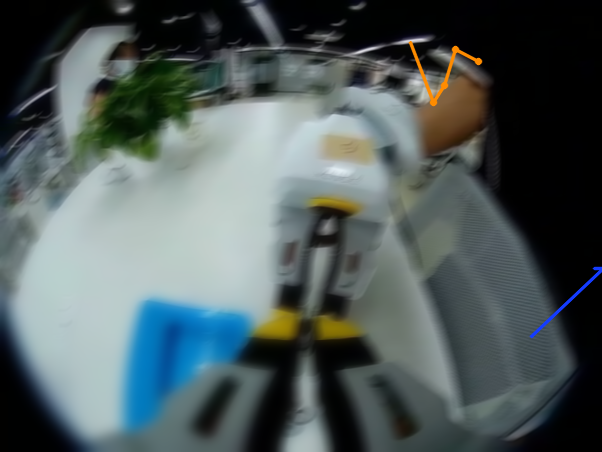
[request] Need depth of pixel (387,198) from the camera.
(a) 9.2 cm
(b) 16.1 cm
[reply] a
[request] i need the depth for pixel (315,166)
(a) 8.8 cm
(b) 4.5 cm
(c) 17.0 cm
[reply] a
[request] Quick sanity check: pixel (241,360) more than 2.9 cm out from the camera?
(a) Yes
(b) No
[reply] a
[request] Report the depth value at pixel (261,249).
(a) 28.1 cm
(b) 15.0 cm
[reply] a
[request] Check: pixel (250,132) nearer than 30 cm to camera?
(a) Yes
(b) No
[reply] b
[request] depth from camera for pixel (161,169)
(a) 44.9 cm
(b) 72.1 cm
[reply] a
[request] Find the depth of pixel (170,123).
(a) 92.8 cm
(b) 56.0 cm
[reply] a
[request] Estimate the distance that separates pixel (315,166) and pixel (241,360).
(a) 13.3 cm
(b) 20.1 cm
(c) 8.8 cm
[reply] c
